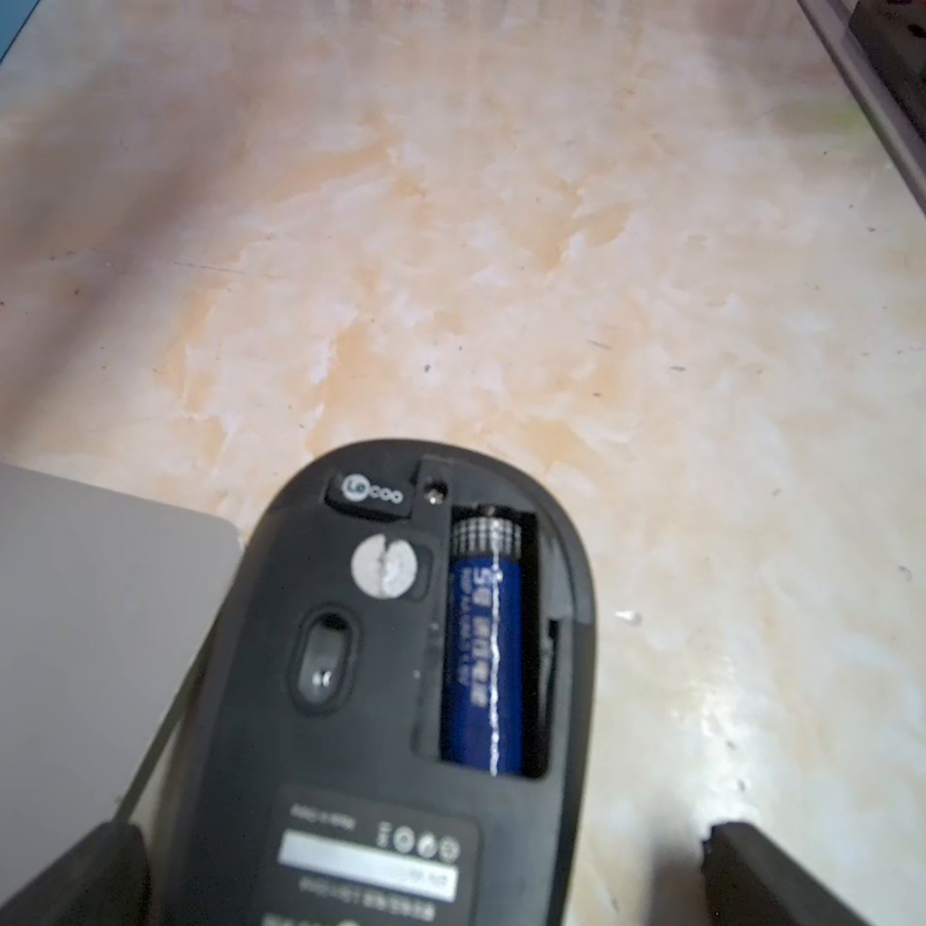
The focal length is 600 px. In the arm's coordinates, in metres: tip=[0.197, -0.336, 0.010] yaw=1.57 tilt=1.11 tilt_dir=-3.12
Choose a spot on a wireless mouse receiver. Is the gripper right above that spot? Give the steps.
Wireless mouse receiver: at (375, 496)
Where the gripper would land: (415, 860)
Gap right in the image ≈ -0.004 m
Gap up in the image ≈ 0.045 m
Image right, in the arm's axes = (cos(yaw), sin(yaw)) = (cos(1.57), sin(1.57)) = (0.001, 1.000)
Image up, in the arm's axes = (-sin(yaw), cos(yaw)) = (-1.000, 0.001)
Move = gap right * image right + gap up * image up = -0.004 * (0.001, 1.000) + 0.045 * (-1.000, 0.001) = (-0.045, -0.004) m
New position = tip + move = (0.197, -0.336) + (-0.045, -0.004) = (0.152, -0.340) m
Distance to move = sqrt((-0.045)^2 + (-0.004)^2) = 0.045 m
Lined up (within 0.02 m)? 0.045 >= 0.02, so no
